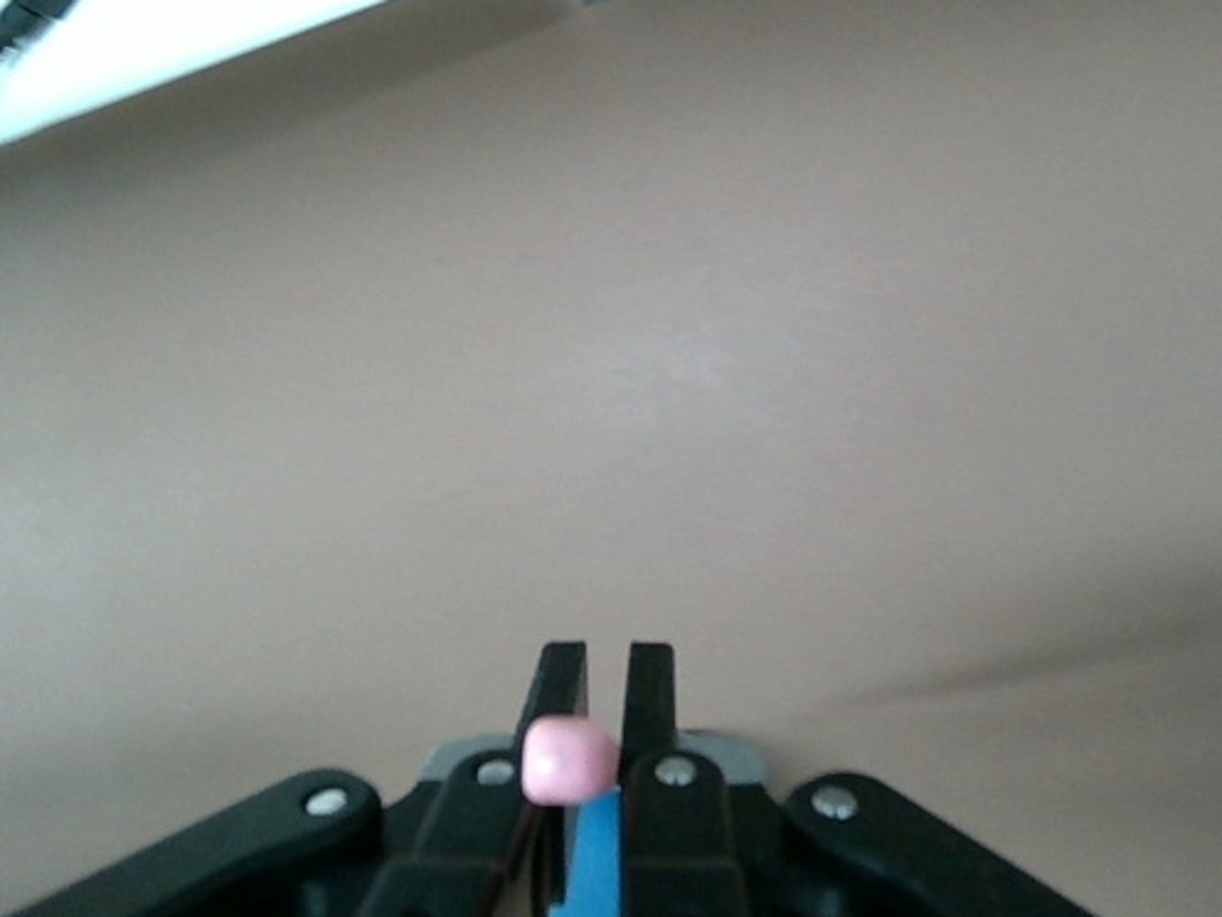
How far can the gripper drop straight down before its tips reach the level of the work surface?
11.6 inches
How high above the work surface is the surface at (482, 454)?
0.0 inches
